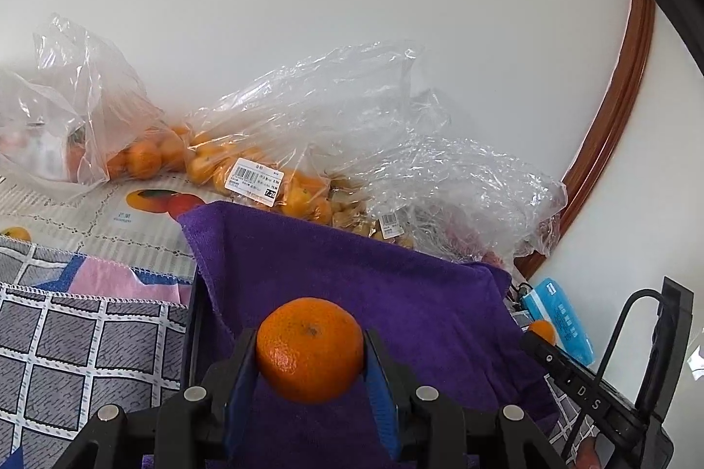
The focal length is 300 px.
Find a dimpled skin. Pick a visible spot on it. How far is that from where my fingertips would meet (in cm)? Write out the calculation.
Where the fingertips would meet: at (309, 339), depth: about 13.1 cm
Dimpled skin: at (308, 343), depth: about 9.9 cm
Ahead = object depth - fingertip depth = 9.9 - 13.1 = -3.2 cm
Right of the fingertips: about 0.0 cm
Down from the fingertips: about -0.7 cm
Straight-line distance = sqrt(ahead^2 + right^2 + down^2) = sqrt((-3.2)^2 + 0.0^2 + (-0.7)^2) = 3.3 cm
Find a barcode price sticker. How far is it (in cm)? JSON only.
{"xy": [254, 181], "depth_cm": 29.2}
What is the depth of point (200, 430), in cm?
6.4
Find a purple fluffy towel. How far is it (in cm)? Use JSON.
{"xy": [440, 317], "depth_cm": 28.0}
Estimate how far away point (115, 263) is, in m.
0.18
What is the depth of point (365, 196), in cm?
31.7
